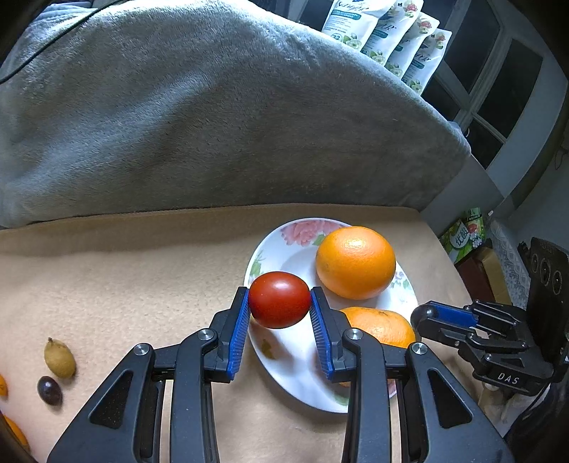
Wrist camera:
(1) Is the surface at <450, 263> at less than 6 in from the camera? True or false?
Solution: false
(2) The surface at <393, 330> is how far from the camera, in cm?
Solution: roughly 11 cm
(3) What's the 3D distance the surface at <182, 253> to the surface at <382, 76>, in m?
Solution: roughly 0.24 m
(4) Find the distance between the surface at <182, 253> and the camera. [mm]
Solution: roughly 174 mm
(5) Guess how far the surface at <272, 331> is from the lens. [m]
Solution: roughly 0.14 m
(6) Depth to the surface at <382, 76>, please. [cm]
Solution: roughly 14 cm
